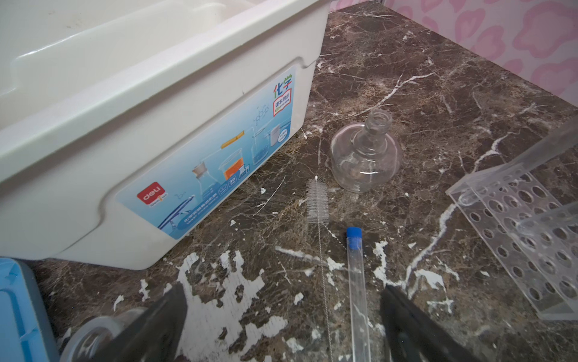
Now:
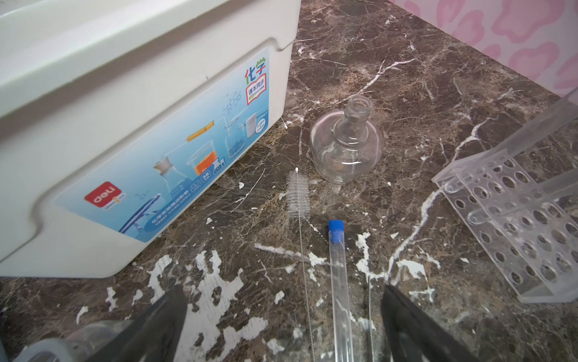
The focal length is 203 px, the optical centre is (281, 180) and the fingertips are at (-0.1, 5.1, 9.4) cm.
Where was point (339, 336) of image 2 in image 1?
[357, 340]
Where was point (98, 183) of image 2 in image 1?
[149, 183]
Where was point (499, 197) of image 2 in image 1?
[515, 211]
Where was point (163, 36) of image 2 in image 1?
[213, 62]
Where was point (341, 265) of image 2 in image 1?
[358, 271]
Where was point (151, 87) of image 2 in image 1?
[199, 101]
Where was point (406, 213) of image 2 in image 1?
[424, 224]
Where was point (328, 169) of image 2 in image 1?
[347, 178]
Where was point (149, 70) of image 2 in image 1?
[199, 88]
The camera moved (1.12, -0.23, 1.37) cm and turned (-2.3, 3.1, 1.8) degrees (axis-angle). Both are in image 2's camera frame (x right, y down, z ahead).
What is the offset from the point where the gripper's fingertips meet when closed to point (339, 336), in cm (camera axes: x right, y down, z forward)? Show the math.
Same point in image 1: (357, 340)
Lens distortion: small
Corrected for the turn = (357, 340) rotated by (2.3, -3.1, -1.8) degrees = (347, 322)
Disparity in y = 322 − 336 = -14 px
Pixels from centre = 322 − 180 = 142 px
Depth = (focal length × move down − pixels from centre × move ahead) ÷ disparity = (203 × (-0.23) − 142 × 1.37) ÷ (-14) = (-46.69 − 194.54) ÷ (-14) = -241.23 ÷ (-14) = 17.2 cm
Right of the camera ≈ 5.0 cm
Down from the camera ≈ 12.4 cm
From the fingertips = (right, down, depth) − fingertips = (5.0, 12.4, 17.2) − (-0.1, 5.1, 9.4) = (5.1, 7.3, 7.8) cm
Between the fingers? no
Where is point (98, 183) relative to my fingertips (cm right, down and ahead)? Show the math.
Same point in image 1: (149, 183)
Lens distortion: small
Corrected for the turn = (149, 183) rotated by (2.3, -3.1, -1.8) degrees = (133, 179)
Disparity in x = 133 − 98 = 35 px
Pixels from centre = 133 − 281 = -148 px
Depth = (focal length × move right − pixels from centre × move ahead) ÷ disparity = (203 × 1.12 − (-148) × 1.37) ÷ 35 = (227.36 − (-202.76)) ÷ 35 = 430.12 ÷ 35 = 12.3 cm
Right of the camera = (x − centre x) × depth ÷ focal length = (98 − 281) × 12.3 ÷ 203 = -11.1 cm
Down from the camera = (y − centre y) × depth ÷ focal length = (183 − 180) × 12.3 ÷ 203 = 0.2 cm
From the fingertips = (right, down, depth) − fingertips = (-11.1, 0.2, 12.3) − (-0.1, 5.1, 9.4) = (-11.0, -4.9, 2.9) cm
Between the fingers? no
